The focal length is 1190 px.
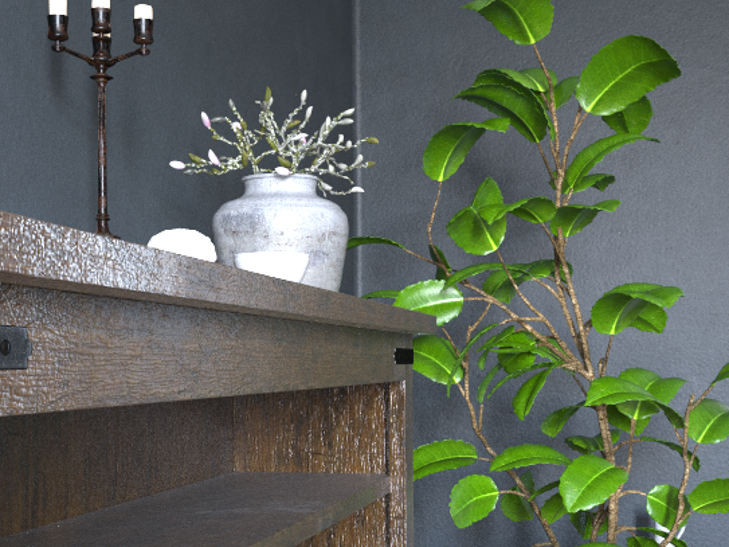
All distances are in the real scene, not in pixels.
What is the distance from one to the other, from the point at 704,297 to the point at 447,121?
0.97m

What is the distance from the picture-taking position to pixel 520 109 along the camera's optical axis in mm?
2738

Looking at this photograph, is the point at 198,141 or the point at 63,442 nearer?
the point at 63,442

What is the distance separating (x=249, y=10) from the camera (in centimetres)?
285

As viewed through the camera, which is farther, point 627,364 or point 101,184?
point 627,364

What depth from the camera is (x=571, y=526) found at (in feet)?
12.1

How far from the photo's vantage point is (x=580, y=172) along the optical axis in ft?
8.73

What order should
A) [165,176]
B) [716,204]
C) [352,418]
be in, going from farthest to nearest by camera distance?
[716,204] → [352,418] → [165,176]

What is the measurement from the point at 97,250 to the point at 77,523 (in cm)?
91

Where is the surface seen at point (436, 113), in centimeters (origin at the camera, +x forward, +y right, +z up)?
(388, 23, 51)

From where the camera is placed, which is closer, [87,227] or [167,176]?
[87,227]

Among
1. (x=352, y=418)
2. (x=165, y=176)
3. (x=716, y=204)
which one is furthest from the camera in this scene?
(x=716, y=204)

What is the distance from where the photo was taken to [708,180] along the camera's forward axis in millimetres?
3690

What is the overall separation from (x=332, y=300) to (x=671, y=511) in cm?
141

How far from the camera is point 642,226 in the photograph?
12.2 ft

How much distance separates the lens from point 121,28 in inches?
83.1

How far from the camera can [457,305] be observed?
2757 mm

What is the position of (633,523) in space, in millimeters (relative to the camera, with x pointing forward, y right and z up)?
(3658, 832, -773)

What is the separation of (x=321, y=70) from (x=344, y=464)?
1.46 m

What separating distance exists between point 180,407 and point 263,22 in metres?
1.15

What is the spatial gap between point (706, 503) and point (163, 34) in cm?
148

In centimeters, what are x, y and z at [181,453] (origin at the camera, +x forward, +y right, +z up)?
(220, -34, -34)

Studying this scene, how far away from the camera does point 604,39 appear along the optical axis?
149 inches
